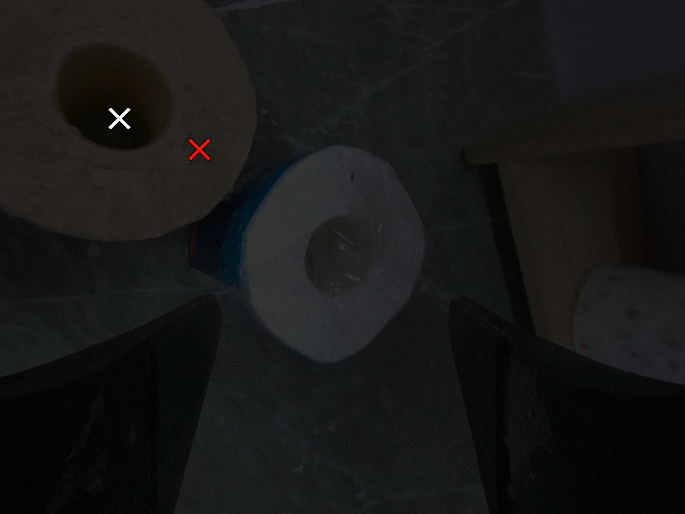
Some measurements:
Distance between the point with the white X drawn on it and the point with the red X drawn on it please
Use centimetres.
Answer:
10.6 cm
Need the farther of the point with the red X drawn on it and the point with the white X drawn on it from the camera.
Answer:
The point with the white X drawn on it
